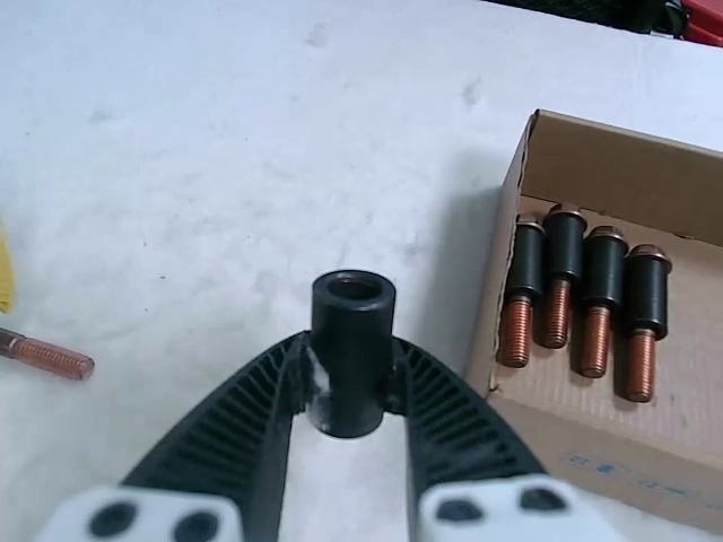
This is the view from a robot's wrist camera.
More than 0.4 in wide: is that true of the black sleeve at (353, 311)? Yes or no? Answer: Yes
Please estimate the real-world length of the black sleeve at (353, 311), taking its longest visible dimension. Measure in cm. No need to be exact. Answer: 4 cm
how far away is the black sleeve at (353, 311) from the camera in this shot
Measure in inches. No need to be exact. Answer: 5 in
